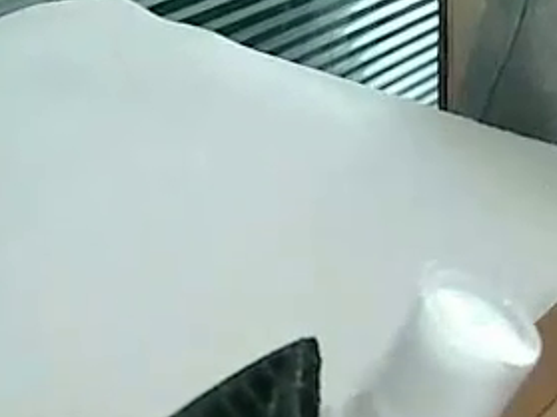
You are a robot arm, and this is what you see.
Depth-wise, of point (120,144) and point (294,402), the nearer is point (294,402).
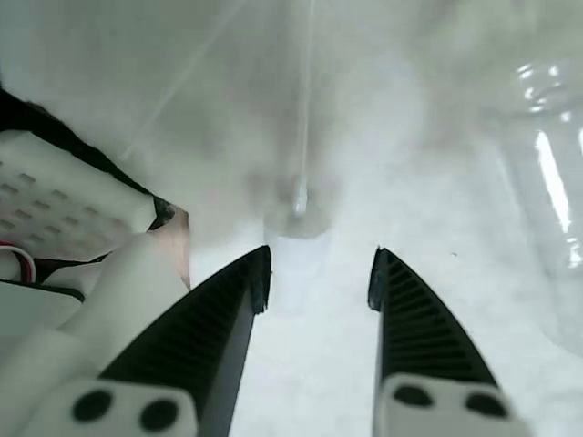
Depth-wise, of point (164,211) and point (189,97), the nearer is point (189,97).
